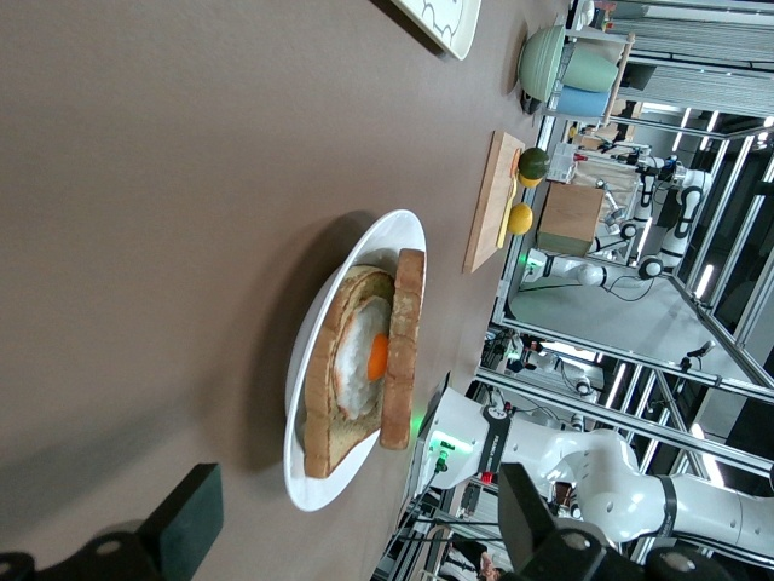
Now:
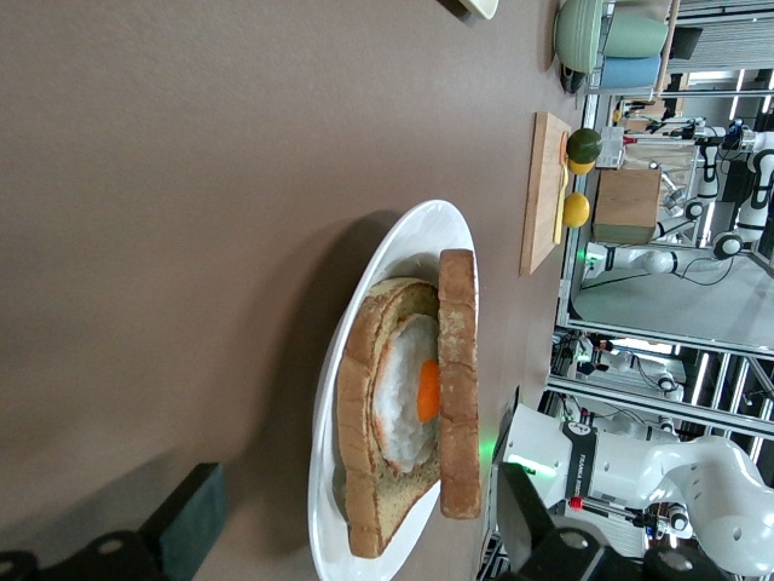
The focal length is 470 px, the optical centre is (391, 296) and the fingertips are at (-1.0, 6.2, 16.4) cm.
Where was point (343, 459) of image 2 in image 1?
[306, 403]
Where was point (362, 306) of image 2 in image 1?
[338, 286]
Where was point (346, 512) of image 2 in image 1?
[304, 443]
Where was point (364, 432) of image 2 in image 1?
[326, 382]
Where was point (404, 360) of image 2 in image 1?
[362, 330]
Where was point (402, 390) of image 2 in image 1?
[358, 353]
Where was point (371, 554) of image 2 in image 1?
[321, 476]
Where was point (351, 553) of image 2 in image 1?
[305, 474]
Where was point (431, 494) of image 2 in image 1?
[369, 440]
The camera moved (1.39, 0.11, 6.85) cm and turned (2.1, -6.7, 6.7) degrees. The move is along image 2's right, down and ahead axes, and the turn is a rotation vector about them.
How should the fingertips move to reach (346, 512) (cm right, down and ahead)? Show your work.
In image 1: (304, 443)
Lens distortion: small
With the camera's turn undone = (304, 443) rotated by (-2.1, 6.7, -6.7) degrees = (378, 466)
Shift in y = 466 - 512 = -46 px
Pixels from centre = 466 - 296 = 170 px
Depth = (focal length × move down - pixels from centre × move ahead) / shift = (470 × 0.11 - 170 × 6.85) / (-46) = (51.7 - 1164.5) / (-46) = -1112.8 / (-46) = 24.2 cm
Right of the camera = (x - centre x) × depth / focal length = (346 - 391) × 24.2 / 470 = -2.3 cm
Down from the camera = (y - centre y) × depth / focal length = (512 - 296) × 24.2 / 470 = 11.1 cm
From the fingertips = (right, down, depth) - fingertips = (-2.3, 11.1, 24.2) - (-1.0, 6.2, 16.4) = (-1.3, 4.9, 7.8) cm
Is that point where the fingertips would close? no
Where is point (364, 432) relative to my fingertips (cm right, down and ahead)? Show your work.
In image 1: (326, 382)
Lens distortion: small
With the camera's turn undone = (326, 382) rotated by (-2.1, 6.7, -6.7) degrees = (392, 403)
Shift in y = 403 - 432 = -29 px
Pixels from centre = 403 - 296 = 107 px
Depth = (focal length × move down - pixels from centre × move ahead) / shift = (470 × 0.11 - 107 × 6.85) / (-29) = (51.7 - 732.95) / (-29) = -681.25 / (-29) = 23.5 cm
Right of the camera = (x - centre x) × depth / focal length = (364 - 391) × 23.5 / 470 = -1.4 cm
Down from the camera = (y - centre y) × depth / focal length = (432 - 296) × 23.5 / 470 = 6.8 cm
From the fingertips = (right, down, depth) - fingertips = (-1.4, 6.8, 23.5) - (-1.0, 6.2, 16.4) = (-0.4, 0.6, 7.1) cm
Is that point where the fingertips would close? no
